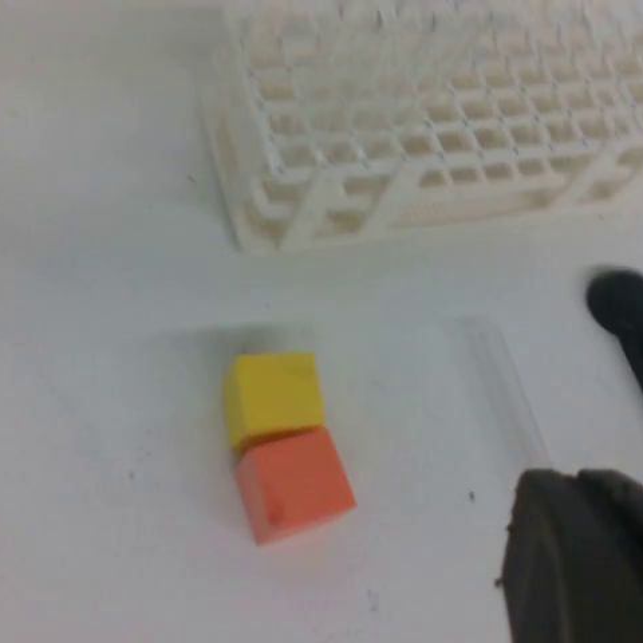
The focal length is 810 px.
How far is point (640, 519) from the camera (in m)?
0.098
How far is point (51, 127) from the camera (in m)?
0.444
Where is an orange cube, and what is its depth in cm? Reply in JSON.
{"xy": [294, 485], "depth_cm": 33.1}
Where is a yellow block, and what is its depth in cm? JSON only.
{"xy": [273, 395], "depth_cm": 34.8}
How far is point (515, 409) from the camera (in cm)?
39.3
